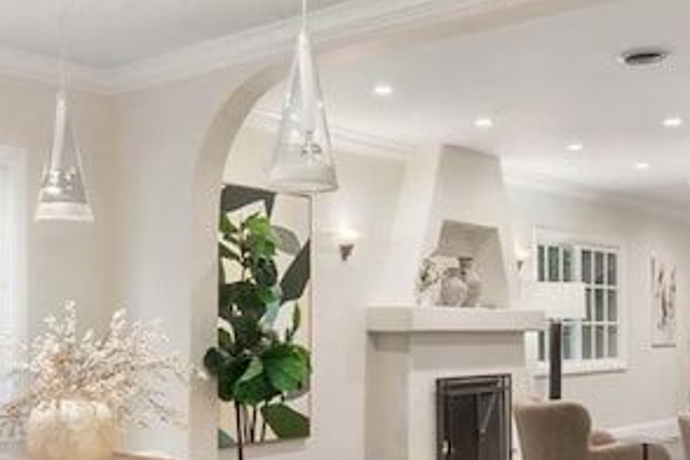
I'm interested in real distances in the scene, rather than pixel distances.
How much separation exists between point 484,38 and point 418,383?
2801 millimetres

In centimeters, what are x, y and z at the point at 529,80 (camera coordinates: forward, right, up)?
(527, 100, 80)

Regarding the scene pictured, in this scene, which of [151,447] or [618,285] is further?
[618,285]

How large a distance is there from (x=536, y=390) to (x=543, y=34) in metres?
4.84

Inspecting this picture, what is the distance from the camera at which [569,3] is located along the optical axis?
349cm

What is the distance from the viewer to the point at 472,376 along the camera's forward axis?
705cm

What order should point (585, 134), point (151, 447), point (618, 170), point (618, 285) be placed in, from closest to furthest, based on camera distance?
point (151, 447), point (585, 134), point (618, 170), point (618, 285)

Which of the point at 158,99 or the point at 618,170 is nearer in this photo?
the point at 158,99

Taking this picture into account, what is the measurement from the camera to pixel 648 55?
15.6 feet

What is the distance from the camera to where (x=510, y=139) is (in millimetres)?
6924

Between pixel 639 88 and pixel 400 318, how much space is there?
214 cm

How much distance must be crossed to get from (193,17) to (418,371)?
3290 millimetres

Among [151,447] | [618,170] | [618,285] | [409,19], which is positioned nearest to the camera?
[409,19]

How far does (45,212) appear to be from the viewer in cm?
298

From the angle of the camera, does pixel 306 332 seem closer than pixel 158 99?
No

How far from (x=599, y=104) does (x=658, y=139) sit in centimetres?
127

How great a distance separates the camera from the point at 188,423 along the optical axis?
4392mm

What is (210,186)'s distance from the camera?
4.65m

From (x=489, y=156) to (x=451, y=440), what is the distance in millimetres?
2257

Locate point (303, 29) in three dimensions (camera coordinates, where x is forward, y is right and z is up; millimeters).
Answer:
(2308, -99, 476)

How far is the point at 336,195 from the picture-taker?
254 inches

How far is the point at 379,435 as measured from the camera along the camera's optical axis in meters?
6.54

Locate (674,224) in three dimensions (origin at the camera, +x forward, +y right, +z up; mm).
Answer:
(11025, 3765, 56)
